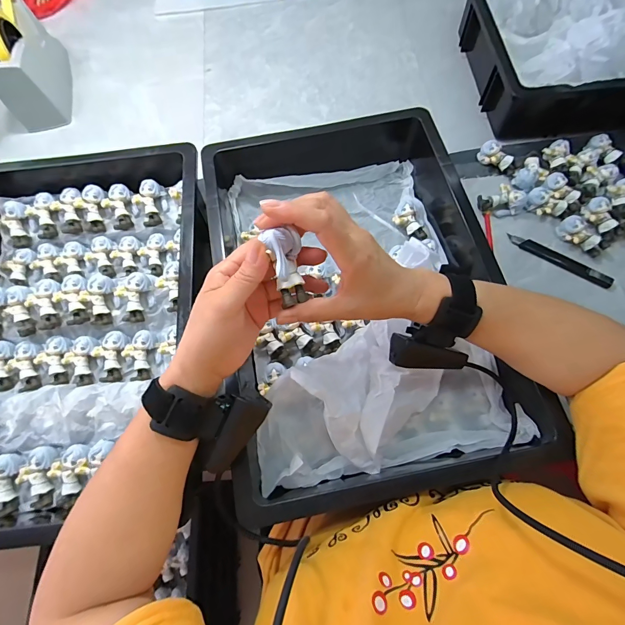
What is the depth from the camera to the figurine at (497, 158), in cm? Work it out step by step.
Edge pixels: (481, 145), (508, 170)
Physical span across the line of sight ~ 5.5 cm
Span in the image = sqrt((508 - 481)**2 + (170 - 145)**2) = 37 px
Focal length ~ 340 px
Depth = focal length * physical span / span in the image = 340 * 5.5 / 37 = 50.5 cm
